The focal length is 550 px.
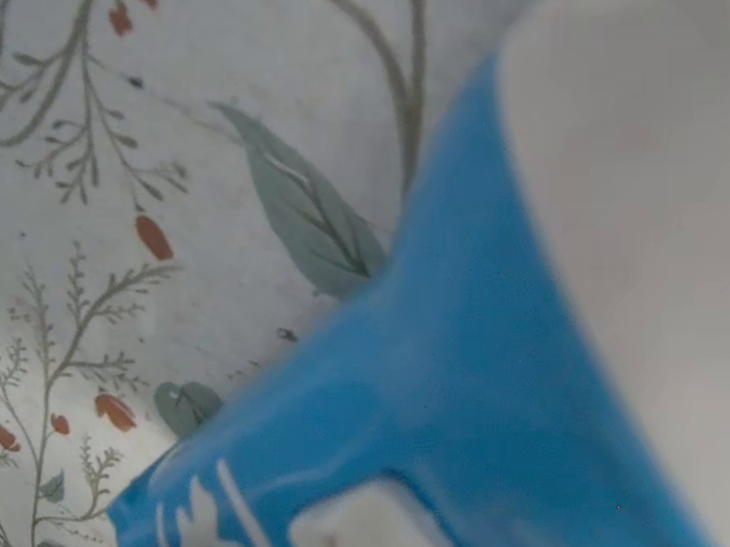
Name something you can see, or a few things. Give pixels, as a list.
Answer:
- blue flashlight (375, 422)

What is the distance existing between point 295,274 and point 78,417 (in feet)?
0.258

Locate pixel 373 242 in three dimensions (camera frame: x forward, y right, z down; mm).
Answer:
(78, 1, -4)

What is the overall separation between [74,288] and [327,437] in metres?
0.071

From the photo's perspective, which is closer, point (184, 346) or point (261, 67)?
point (261, 67)

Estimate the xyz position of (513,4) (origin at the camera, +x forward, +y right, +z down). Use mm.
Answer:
(59, 15, -26)

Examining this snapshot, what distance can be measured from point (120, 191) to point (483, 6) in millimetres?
62

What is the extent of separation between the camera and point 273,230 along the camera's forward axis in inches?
3.24

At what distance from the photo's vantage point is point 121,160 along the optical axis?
86 mm

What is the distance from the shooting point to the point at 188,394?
0.355 ft

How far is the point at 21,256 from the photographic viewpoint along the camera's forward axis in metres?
0.105

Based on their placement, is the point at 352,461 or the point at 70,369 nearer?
the point at 352,461

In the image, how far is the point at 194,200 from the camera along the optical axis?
0.085m

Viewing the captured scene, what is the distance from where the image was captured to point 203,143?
0.079 m

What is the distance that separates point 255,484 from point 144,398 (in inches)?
2.33

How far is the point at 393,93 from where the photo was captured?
0.067 m

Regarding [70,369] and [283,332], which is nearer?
[283,332]

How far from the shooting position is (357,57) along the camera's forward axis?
0.220 ft
